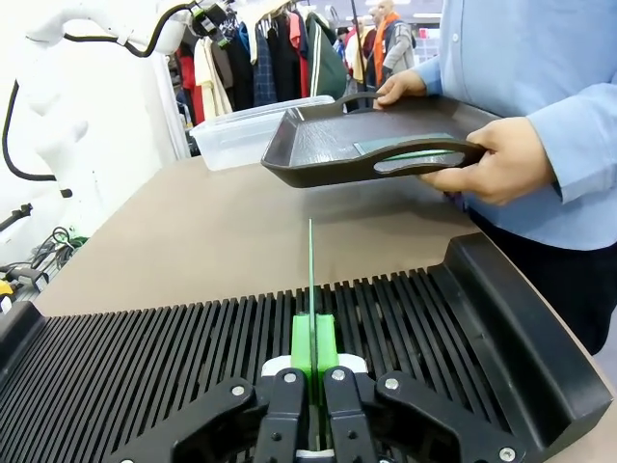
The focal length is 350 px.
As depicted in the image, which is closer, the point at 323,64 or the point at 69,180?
the point at 69,180

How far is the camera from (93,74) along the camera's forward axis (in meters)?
1.558

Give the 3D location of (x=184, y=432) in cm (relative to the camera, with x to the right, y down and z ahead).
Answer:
(-3.6, 5.6, 8.5)

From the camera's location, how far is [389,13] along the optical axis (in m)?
2.712

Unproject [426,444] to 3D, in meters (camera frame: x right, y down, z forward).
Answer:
(0.037, 0.065, 0.093)

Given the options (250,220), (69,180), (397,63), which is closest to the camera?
(250,220)

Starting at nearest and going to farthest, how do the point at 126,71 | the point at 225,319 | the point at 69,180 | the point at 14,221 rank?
the point at 225,319, the point at 69,180, the point at 14,221, the point at 126,71

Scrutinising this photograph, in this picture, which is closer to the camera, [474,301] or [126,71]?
[474,301]

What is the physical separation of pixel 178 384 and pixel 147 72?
6.778 feet

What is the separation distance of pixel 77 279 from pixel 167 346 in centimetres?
25.1

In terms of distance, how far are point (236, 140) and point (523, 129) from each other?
58.8cm

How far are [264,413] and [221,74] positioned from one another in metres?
2.027

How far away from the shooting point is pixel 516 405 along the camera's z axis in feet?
0.503

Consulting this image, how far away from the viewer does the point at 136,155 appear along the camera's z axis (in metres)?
1.797

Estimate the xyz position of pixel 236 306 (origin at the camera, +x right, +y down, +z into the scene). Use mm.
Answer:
(-62, 57, 290)

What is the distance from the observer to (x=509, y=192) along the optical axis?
262mm

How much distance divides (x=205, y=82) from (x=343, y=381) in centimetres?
198.3

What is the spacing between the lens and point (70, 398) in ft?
0.666

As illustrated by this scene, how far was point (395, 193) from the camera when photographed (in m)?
0.460

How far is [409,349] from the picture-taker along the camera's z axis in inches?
8.36

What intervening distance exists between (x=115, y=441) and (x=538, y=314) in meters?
0.274

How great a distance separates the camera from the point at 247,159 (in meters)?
0.748

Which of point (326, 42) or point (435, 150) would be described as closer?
point (435, 150)
